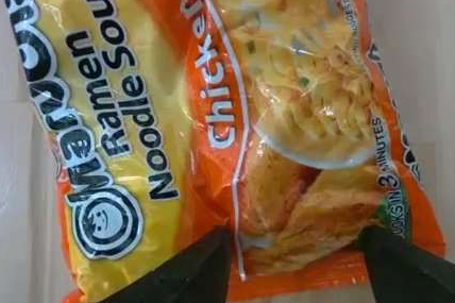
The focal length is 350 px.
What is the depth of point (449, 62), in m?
0.117
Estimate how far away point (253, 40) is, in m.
0.093
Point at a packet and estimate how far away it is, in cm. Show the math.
Pixel: (216, 108)
Endpoints: (55, 154), (393, 102)
Size in the image = √((393 - 55)² + (154 - 102)²) = 342 px
Real size ≈ 9.7 cm
Depth = focal length × real size / size in the image = 350 × 9.7 / 342 = 9.9 cm
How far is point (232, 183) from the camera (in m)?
0.096
